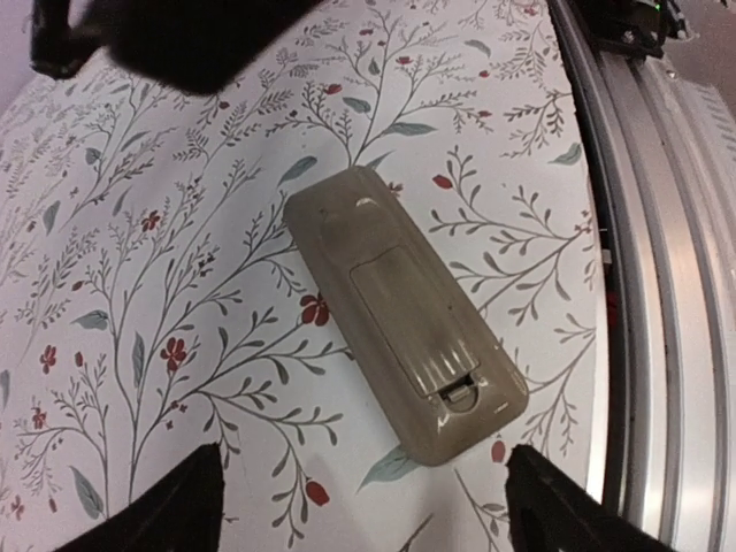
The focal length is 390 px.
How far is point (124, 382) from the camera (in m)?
0.162
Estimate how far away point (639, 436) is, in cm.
12.4
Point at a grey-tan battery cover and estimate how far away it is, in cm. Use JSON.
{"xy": [449, 385], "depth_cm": 12.4}
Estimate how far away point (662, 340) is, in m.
0.138
